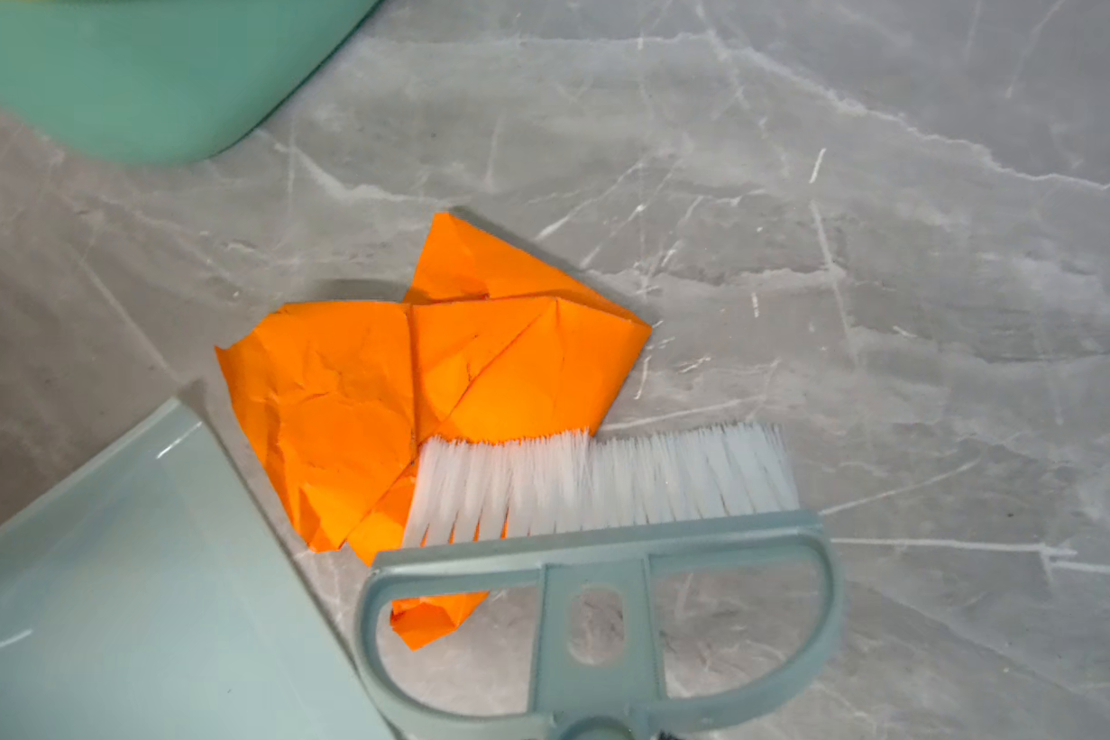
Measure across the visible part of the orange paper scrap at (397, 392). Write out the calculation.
Actual span ~ 10.4 cm
Endpoints: (266, 471), (580, 284)
Span in the image = sqrt((580 - 266)**2 + (471 - 284)**2) = 365 px
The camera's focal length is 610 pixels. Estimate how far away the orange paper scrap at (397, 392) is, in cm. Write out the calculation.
Depth = focal length * actual span / span in the image = 610 * 10.4 / 365 = 17.4 cm
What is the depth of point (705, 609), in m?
0.17
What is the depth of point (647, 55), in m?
0.20
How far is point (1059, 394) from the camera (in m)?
0.18
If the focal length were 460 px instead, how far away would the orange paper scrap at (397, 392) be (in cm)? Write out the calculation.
Depth = focal length * actual span / span in the image = 460 * 10.4 / 365 = 13.1 cm
